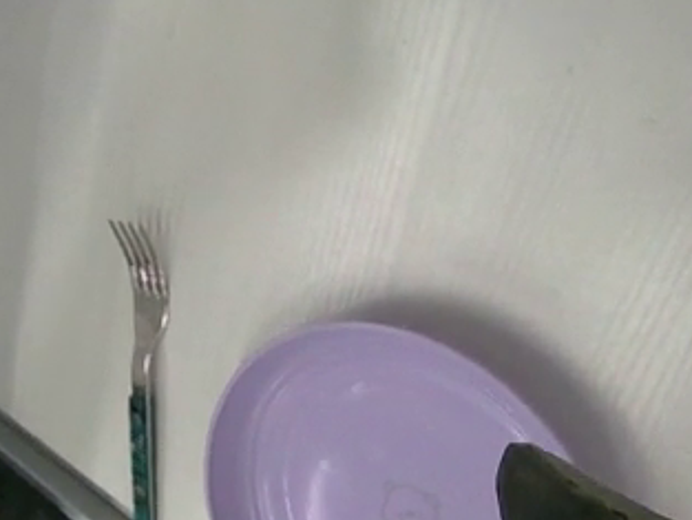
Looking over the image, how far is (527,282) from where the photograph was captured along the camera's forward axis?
1.101 feet

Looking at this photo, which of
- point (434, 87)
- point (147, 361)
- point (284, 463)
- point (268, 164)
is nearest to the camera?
point (434, 87)

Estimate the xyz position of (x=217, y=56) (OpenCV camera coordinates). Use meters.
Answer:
(-0.058, -0.090, 0.393)

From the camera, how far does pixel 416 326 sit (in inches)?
14.42

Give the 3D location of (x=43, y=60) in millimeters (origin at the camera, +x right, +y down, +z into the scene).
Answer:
(-161, -106, 457)

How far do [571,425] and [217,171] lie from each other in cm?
19.3

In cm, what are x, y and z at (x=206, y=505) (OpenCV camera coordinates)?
(-7.6, 13.3, 45.8)

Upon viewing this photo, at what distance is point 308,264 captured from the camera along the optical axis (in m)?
0.39

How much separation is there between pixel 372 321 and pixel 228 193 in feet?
0.30

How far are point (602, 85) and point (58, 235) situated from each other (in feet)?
1.00

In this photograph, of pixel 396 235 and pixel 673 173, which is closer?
pixel 673 173

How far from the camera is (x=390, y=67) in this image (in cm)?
34.9

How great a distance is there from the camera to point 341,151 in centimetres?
36.8

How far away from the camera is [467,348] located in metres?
0.35

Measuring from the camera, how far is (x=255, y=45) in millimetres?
381

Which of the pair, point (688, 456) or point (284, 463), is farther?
point (284, 463)

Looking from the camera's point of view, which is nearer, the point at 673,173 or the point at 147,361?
the point at 673,173

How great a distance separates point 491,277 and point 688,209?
0.07 metres

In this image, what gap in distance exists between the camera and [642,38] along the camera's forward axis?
29.9cm

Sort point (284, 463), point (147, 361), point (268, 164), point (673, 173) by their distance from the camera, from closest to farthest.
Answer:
point (673, 173)
point (268, 164)
point (284, 463)
point (147, 361)

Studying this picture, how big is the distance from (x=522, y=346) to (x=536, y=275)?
0.03 m

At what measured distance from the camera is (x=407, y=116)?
349 millimetres
